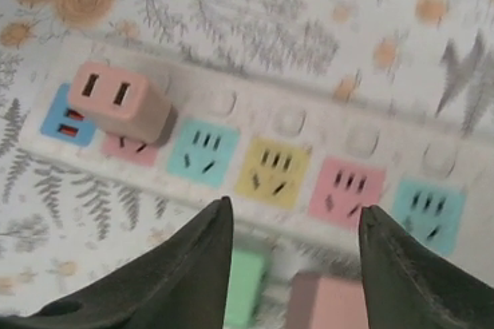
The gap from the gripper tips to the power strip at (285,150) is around 6 in.
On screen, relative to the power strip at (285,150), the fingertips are lower.
